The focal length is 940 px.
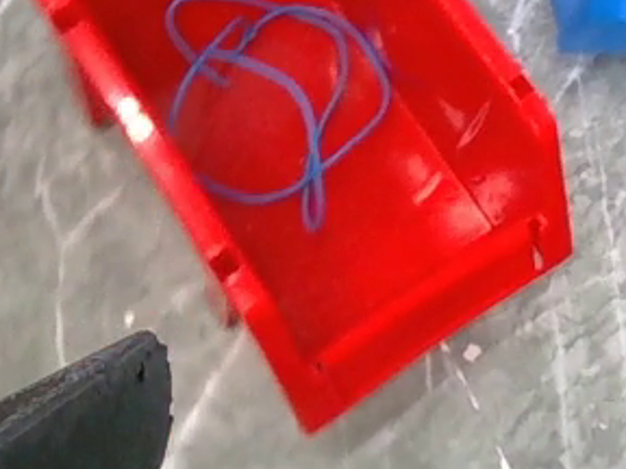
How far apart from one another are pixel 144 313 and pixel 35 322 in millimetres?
36

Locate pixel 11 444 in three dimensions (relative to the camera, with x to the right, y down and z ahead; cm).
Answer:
(-3.1, 2.2, 10.5)

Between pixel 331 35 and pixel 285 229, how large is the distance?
8.4 cm

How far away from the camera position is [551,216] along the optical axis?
0.328 metres

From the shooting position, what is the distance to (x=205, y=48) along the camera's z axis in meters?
0.380

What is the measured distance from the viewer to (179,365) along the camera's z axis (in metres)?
0.352

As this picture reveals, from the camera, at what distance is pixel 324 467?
13.64 inches

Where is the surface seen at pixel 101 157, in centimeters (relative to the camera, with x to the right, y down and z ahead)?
(-7.6, -2.8, 36.9)

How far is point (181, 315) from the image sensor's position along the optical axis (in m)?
0.357

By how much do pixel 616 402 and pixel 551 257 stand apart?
0.072 meters

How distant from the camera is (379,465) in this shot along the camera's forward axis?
348mm

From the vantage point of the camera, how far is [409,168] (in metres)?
0.377

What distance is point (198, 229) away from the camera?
0.284 m

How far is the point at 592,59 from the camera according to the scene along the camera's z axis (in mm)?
401

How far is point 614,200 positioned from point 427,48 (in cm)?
11.0

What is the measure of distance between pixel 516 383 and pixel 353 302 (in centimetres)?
7.1

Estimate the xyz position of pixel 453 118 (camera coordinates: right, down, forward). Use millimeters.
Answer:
(54, -44, 352)
